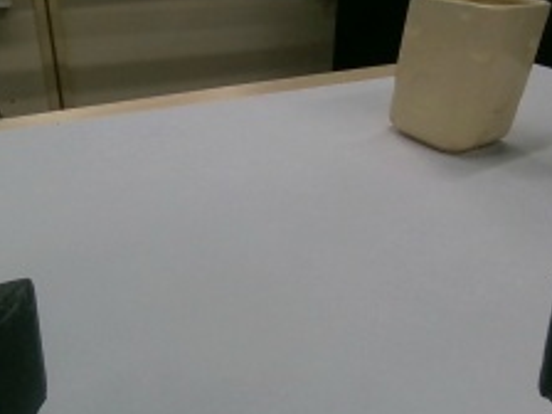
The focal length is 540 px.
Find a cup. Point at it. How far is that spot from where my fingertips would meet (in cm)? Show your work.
Where the fingertips would meet: at (285, 299), depth ≈ 11.4 cm
Cup: at (471, 33), depth ≈ 37.1 cm
Forward = object depth - fingertip depth = 37.1 - 11.4 = 25.7 cm
Right of the fingertips ≈ 15.2 cm
Down from the fingertips ≈ -16.9 cm
Total distance = sqrt(forward^2 + right^2 + down^2) = sqrt(25.7^2 + 15.2^2 + (-16.9)^2) = 34.3 cm
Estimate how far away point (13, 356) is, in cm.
8.2
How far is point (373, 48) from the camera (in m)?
1.38
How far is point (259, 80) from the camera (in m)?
1.80
